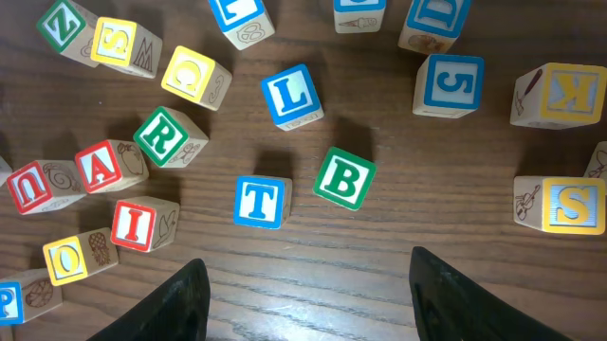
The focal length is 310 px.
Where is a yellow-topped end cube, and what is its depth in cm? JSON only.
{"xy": [64, 256], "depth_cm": 21.0}
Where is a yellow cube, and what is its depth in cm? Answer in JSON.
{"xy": [196, 80], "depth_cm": 19.5}
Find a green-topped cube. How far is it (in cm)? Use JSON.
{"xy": [169, 137], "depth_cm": 19.8}
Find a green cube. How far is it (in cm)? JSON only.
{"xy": [346, 175], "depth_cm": 18.1}
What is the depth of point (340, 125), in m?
0.21
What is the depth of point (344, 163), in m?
0.18
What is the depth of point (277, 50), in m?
0.22
